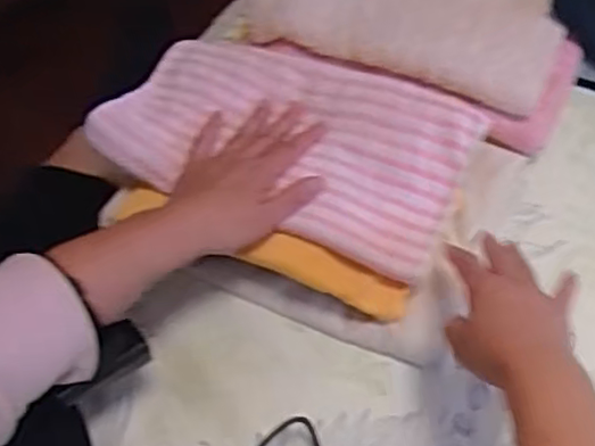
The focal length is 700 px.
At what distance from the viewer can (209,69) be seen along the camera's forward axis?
68.4 cm

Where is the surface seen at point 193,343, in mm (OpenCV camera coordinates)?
(-87, 103, 610)

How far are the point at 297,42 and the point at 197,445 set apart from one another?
40.3 cm

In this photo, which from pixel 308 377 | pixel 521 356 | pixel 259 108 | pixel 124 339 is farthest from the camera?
pixel 259 108

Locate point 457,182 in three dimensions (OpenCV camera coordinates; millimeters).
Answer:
(136, -34, 585)

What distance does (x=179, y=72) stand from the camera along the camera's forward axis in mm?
690

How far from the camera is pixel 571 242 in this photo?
0.62 meters

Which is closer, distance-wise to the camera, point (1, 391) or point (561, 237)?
point (1, 391)

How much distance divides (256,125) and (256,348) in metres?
0.19

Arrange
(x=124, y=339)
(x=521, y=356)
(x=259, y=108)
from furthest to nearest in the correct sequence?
1. (x=259, y=108)
2. (x=124, y=339)
3. (x=521, y=356)

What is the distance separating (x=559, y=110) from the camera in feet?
2.22

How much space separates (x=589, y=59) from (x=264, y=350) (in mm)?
443

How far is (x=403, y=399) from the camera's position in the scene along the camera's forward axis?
0.56 meters

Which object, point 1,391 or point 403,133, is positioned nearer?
point 1,391

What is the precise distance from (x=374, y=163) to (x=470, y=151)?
8.2cm

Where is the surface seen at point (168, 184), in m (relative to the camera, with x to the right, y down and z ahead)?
(-0.104, -0.031, 0.607)

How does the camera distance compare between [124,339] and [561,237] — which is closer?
[124,339]

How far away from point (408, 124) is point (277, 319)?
20.3 centimetres

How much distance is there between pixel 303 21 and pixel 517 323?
0.44m

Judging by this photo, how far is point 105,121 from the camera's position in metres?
0.64

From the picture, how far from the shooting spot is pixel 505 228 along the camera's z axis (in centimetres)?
64.3

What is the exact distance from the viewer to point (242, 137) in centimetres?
62.3

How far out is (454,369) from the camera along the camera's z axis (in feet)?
1.85
